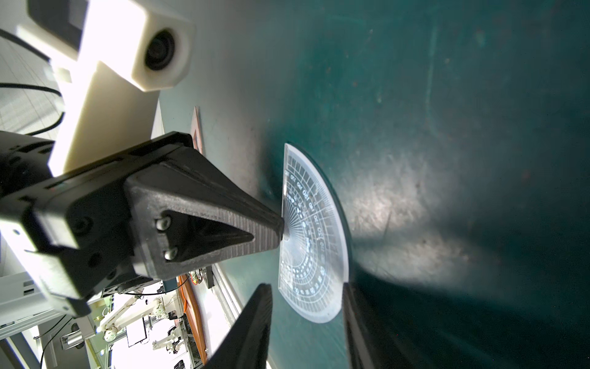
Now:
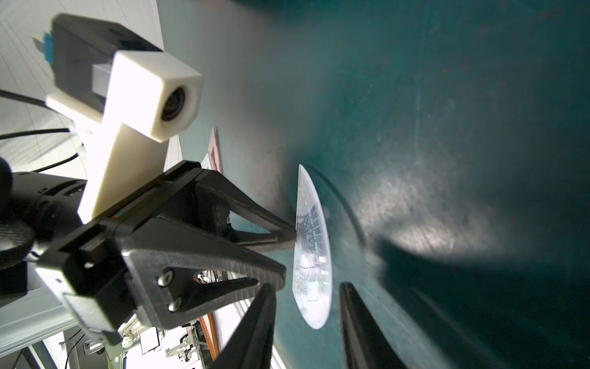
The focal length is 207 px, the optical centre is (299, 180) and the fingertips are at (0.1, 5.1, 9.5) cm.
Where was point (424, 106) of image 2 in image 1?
[440, 48]
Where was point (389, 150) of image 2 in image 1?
[392, 113]
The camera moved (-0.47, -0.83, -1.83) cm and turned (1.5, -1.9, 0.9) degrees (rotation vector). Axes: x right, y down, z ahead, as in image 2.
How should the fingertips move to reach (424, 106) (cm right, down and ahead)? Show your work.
Match in image 1: (440, 48)
Lens distortion: small
Without the rotation = (440, 48) rotated by (-1.5, 1.9, -0.9) degrees = (446, 50)
Shift in y = 50 - 106 = -56 px
Pixels from centre = 50 - 180 = -130 px
Depth = (focal length * move down - pixels from centre * move ahead) / shift = (207 * (-0.83) - (-130) * (-1.83)) / (-56) = (-171.81 - 237.9) / (-56) = -409.71 / (-56) = 7.3 cm
Right of the camera ≈ 4.4 cm
Down from the camera ≈ -2.4 cm
Offset = (right, down, depth) - fingertips = (4.4, -2.4, 7.3) - (0.1, 5.1, 9.5) = (4.3, -7.5, -2.2) cm
If I closed now, would that point be between the fingertips? no
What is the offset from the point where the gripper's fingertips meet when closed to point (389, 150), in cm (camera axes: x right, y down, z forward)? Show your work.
Match in image 1: (392, 113)
Lens distortion: small
Without the rotation = (392, 113) rotated by (-1.5, 1.9, -0.9) degrees = (399, 116)
Shift in y = 116 - 150 = -34 px
Pixels from centre = 116 - 180 = -64 px
Depth = (focal length * move down - pixels from centre * move ahead) / shift = (207 * (-0.83) - (-64) * (-1.83)) / (-34) = (-171.81 - 117.12) / (-34) = -288.93 / (-34) = 8.5 cm
Right of the camera = (x - centre x) * depth / focal length = (389 - 299) * 8.5 / 207 = 3.7 cm
Down from the camera = (y - centre y) * depth / focal length = (150 - 180) * 8.5 / 207 = -1.2 cm
Offset = (right, down, depth) - fingertips = (3.7, -1.2, 8.5) - (0.1, 5.1, 9.5) = (3.6, -6.3, -1.0) cm
If I closed now, would that point be between the fingertips? no
